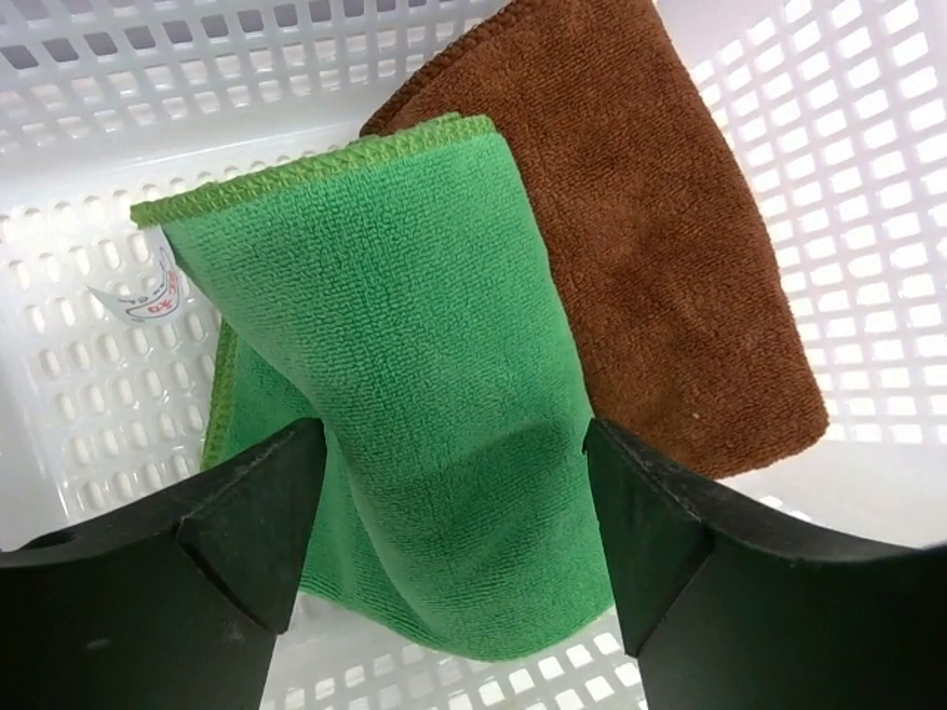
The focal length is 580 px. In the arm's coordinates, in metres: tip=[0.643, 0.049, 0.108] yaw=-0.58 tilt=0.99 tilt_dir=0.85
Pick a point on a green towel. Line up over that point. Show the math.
Green towel: at (373, 269)
Where the gripper would land: (454, 426)
Offset right in the image ≈ -0.022 m
Offset up in the image ≈ 0.035 m
Image right, in the arm's axes = (cos(yaw), sin(yaw)) = (cos(-0.58), sin(-0.58)) = (0.836, -0.548)
Image up, in the arm's axes = (-sin(yaw), cos(yaw)) = (0.548, 0.836)
Move = offset right × image right + offset up × image up = -0.022 × (0.836, -0.548) + 0.035 × (0.548, 0.836) = (0.001, 0.041) m
New position = tip + move = (0.643, 0.049) + (0.001, 0.041) = (0.644, 0.090) m
Distance to move = √(0.001² + 0.041²) = 0.041 m
Lined up before moving (within 0.02 m)? 0.041 ≥ 0.02, so no
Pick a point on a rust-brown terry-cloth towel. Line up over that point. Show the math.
Rust-brown terry-cloth towel: at (666, 272)
Where the gripper would land: (454, 426)
Offset right in the image ≈ 0.078 m
Offset up in the image ≈ 0.050 m
Image right, in the arm's axes = (cos(yaw), sin(yaw)) = (cos(-0.58), sin(-0.58)) = (0.836, -0.548)
Image up, in the arm's axes = (-sin(yaw), cos(yaw)) = (0.548, 0.836)
Move = offset right × image right + offset up × image up = 0.078 × (0.836, -0.548) + 0.050 × (0.548, 0.836) = (0.093, -0.001) m
New position = tip + move = (0.643, 0.049) + (0.093, -0.001) = (0.736, 0.048) m
Distance to move = √(0.093² + (-0.001)²) = 0.093 m
Lined up before moving (within 0.02 m)? 0.093 ≥ 0.02, so no
